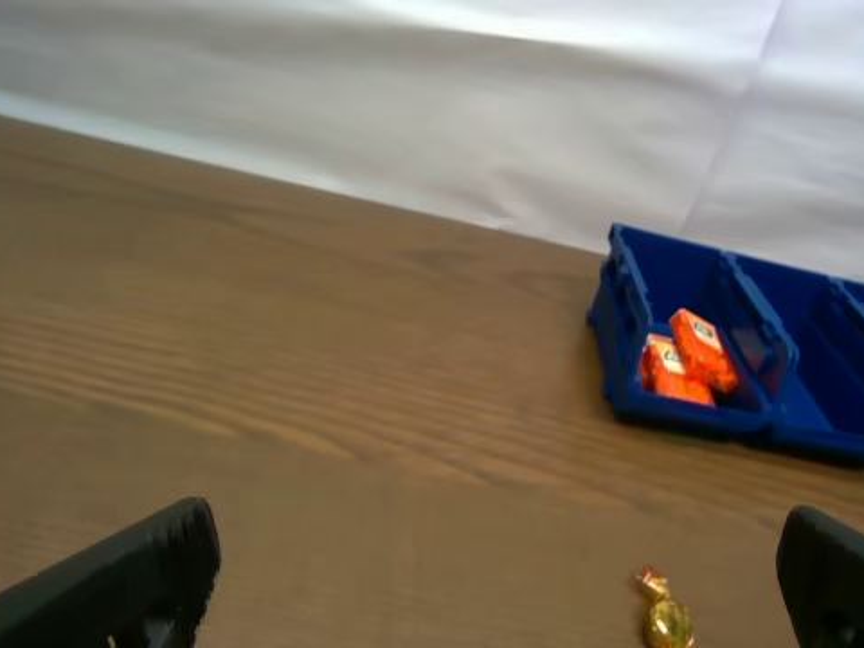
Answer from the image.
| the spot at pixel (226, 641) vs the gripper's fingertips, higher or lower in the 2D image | Lower. |
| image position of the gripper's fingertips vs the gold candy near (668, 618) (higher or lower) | Higher. |
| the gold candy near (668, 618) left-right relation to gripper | Right. |
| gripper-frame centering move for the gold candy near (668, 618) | Right: 8 centimeters, down: 16 centimeters. |
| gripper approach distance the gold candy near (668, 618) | 11 centimeters. |
